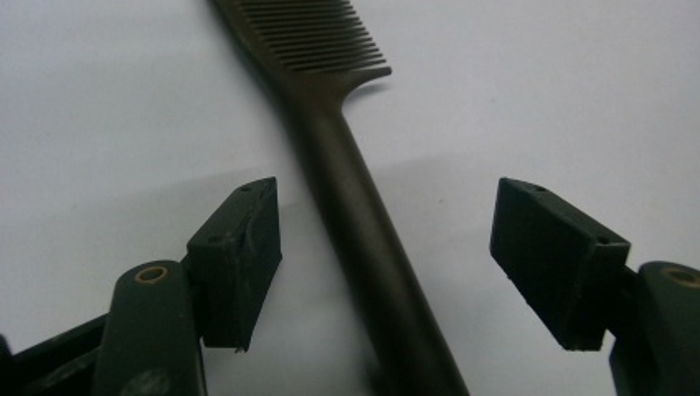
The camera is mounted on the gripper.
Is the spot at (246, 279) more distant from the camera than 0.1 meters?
No.
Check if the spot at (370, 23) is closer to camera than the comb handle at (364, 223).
No.
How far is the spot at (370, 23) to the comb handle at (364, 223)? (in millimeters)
85 millimeters.
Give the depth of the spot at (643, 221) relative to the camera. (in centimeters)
14.6 centimeters.
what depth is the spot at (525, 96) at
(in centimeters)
15.1 centimeters.
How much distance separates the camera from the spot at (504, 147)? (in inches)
5.5 inches.
